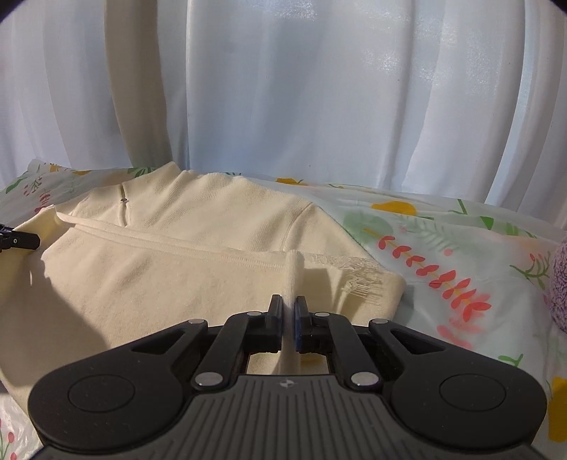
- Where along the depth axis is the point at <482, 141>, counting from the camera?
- 282 mm
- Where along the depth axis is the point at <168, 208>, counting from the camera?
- 294 mm
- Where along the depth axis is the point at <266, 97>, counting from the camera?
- 340 mm
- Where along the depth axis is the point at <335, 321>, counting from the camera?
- 92 mm
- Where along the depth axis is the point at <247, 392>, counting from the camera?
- 52 mm
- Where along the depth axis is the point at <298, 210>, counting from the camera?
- 277 mm
